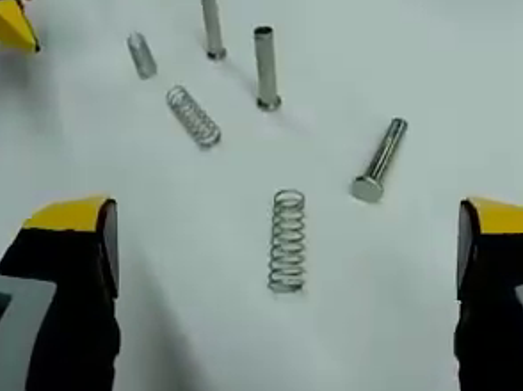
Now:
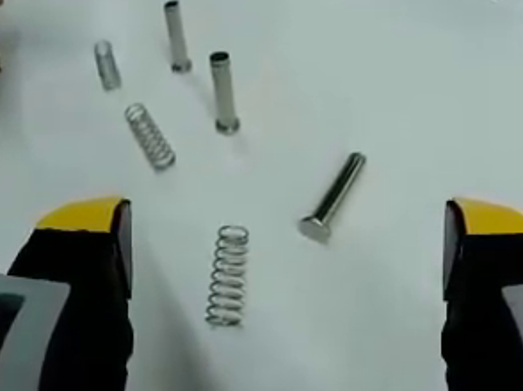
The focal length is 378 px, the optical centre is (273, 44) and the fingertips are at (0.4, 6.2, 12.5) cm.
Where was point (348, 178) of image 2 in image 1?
[393, 141]
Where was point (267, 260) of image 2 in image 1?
[324, 224]
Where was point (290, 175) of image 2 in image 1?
[336, 143]
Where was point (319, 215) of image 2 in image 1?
[371, 175]
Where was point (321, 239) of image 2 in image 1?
[372, 199]
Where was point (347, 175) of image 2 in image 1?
[391, 138]
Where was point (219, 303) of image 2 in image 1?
[281, 267]
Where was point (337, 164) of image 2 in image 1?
[381, 129]
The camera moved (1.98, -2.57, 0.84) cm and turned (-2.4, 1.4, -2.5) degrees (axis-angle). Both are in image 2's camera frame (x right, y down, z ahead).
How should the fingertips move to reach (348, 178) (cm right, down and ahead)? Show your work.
In image 1: (393, 141)
Lens distortion: small
Without the rotation = (393, 141) rotated by (2.4, -1.4, 2.5) degrees = (378, 128)
Shift in y = 128 − 178 = -50 px
Pixels from centre = 128 − 44 = 84 px
Depth = (focal length × move down − pixels from centre × move ahead) ÷ shift = (378 × (-2.57) − 84 × 0.84) ÷ (-50) = (-971.46 − 70.56) ÷ (-50) = -1042.02 ÷ (-50) = 20.8 cm
Right of the camera ≈ 4.4 cm
Down from the camera ≈ 7.8 cm
From the fingertips = (right, down, depth) − fingertips = (4.4, 7.8, 20.8) − (0.4, 6.2, 12.5) = (4.0, 1.6, 8.3) cm
Would closing now pinch that exact spot? no
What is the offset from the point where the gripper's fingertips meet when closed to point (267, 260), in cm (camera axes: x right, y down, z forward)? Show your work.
In image 1: (324, 224)
Lens distortion: too large to triangulate
Estimated depth ≈ 16.7 cm
Right of the camera ≈ -0.3 cm
Down from the camera ≈ 10.8 cm
From the fingertips = (right, down, depth) − fingertips = (-0.3, 10.8, 16.7) − (0.4, 6.2, 12.5) = (-0.7, 4.6, 4.2) cm
Would closing now pinch that exact spot? no
